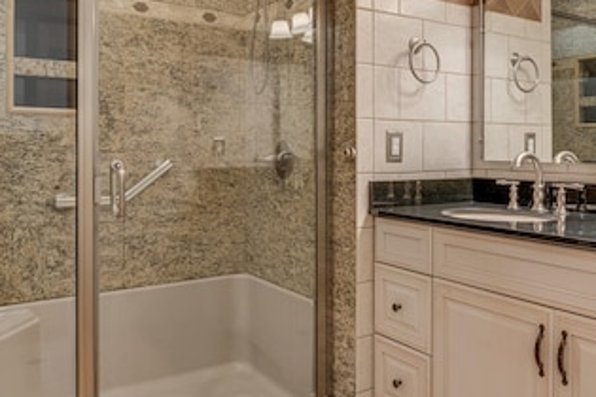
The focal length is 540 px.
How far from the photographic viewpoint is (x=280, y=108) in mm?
2275

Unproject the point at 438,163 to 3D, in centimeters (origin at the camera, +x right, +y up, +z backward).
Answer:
(60, 15, -221)

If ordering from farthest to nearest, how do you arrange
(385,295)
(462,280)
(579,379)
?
(385,295)
(462,280)
(579,379)

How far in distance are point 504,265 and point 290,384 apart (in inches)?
44.1

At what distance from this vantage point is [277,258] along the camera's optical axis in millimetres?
2426

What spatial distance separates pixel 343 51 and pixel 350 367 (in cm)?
123

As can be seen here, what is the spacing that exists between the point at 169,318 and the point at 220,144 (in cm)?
80

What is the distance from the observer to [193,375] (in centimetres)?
245

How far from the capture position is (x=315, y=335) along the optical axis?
2.24m

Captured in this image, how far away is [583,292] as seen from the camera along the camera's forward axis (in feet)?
4.37

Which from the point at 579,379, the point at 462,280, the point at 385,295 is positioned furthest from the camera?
the point at 385,295

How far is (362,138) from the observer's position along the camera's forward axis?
2009 mm

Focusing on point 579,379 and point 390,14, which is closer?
point 579,379

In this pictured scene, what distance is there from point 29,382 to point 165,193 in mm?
803

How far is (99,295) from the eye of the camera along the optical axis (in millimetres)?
1854

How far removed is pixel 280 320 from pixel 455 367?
2.87 ft

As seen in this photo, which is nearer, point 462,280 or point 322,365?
point 462,280

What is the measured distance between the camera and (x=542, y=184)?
194 centimetres

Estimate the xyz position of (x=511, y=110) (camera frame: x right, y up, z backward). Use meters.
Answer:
(0.90, 0.37, -2.13)

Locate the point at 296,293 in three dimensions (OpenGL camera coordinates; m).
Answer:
(0.01, -0.40, -2.34)

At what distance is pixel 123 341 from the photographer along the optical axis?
7.10 ft

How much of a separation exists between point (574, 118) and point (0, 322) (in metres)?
2.25

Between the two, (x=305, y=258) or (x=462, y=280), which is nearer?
(x=462, y=280)
